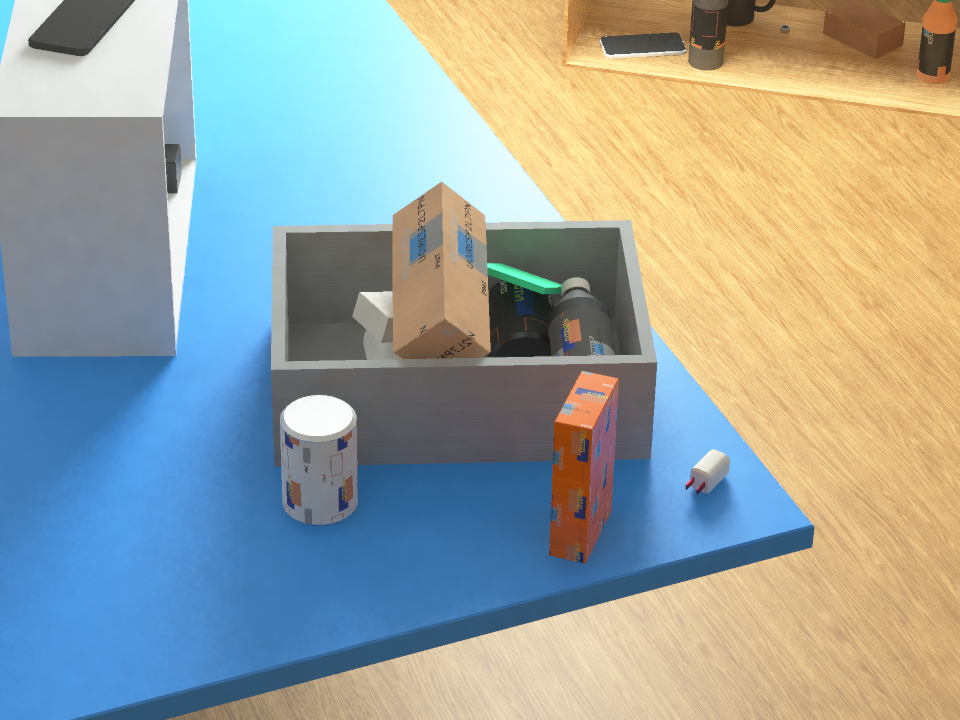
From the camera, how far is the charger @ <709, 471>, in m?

About 2.71 m.

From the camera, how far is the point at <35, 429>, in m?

About 2.79 m.

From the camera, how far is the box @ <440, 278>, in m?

About 2.71 m.

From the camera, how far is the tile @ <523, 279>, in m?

About 2.81 m.

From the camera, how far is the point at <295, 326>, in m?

About 2.94 m.

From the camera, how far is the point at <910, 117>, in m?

About 4.53 m.

